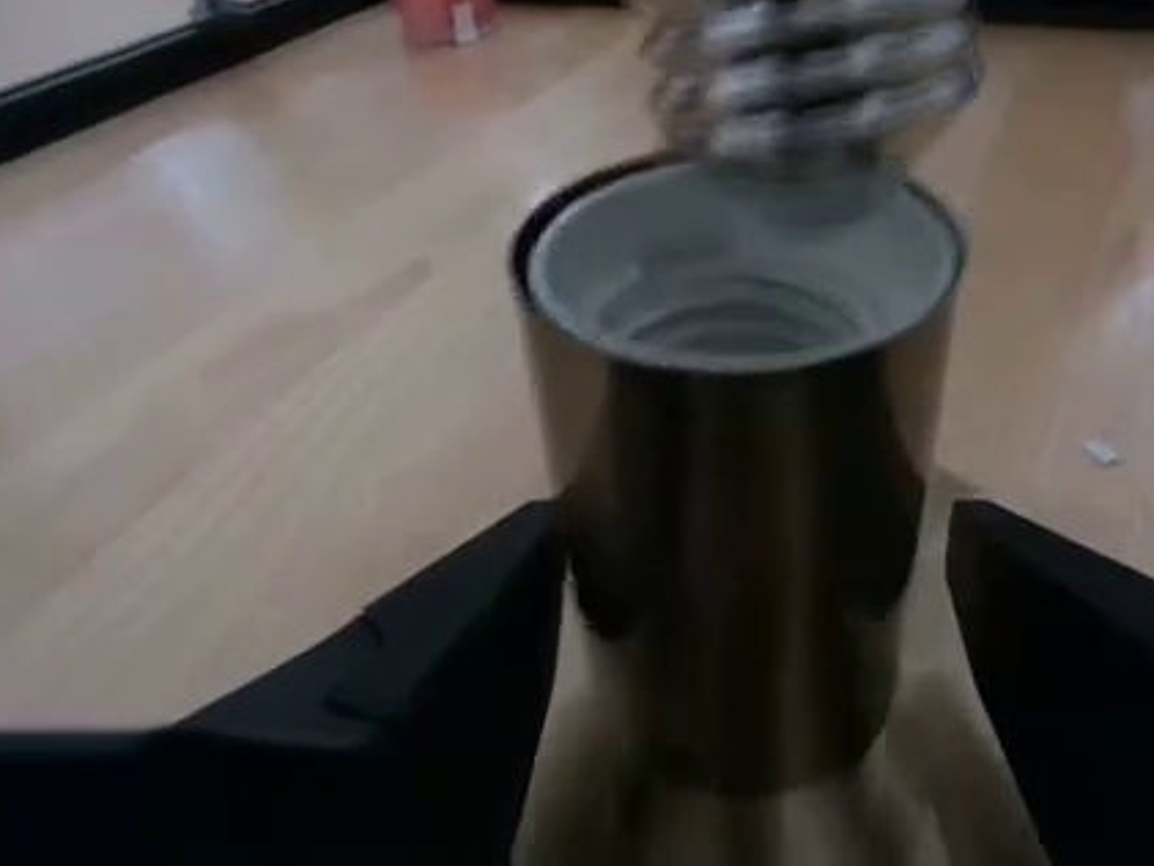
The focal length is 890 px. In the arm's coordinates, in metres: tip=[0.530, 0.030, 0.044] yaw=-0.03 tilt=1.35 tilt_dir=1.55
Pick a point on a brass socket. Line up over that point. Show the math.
Brass socket: pixel (735, 513)
Spot straight below the gripper: (749, 699)
Gap right in the picture ≈ -0.003 m
Gap up in the picture ≈ -0.022 m (measured parallel to the ground, though from here the point appears above the landing spot)
Picture right, in the arm's axes = (cos(yaw), sin(yaw)) = (cos(-0.03), sin(-0.03)) = (1.000, -0.030)
Picture up, in the arm's axes = (-sin(yaw), cos(yaw)) = (0.030, 1.000)
Move = gap right · picture right + gap up · picture up = -0.003 · (1.000, -0.030) + (-0.022) · (0.030, 1.000) = (-0.004, -0.022) m
New position = tip + move = (0.530, 0.030) + (-0.004, -0.022) = (0.526, 0.008) m
Length of the move = √((-0.004)² + (-0.022)²) = 0.022 m
Already lined up (within 0.02 m)? 0.022 ≥ 0.02, so no
